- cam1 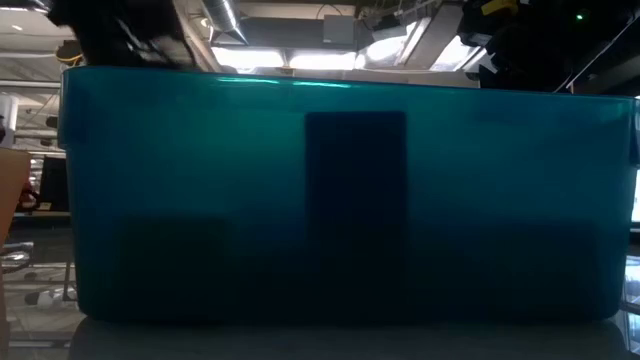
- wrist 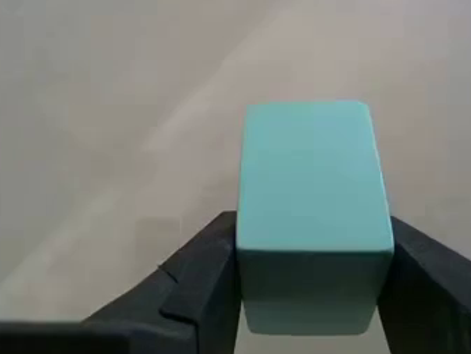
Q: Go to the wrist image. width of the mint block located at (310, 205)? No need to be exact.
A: 0.03 m
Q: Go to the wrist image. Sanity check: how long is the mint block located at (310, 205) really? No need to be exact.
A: 0.06 m
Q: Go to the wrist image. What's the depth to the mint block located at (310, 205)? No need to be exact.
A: 0.09 m
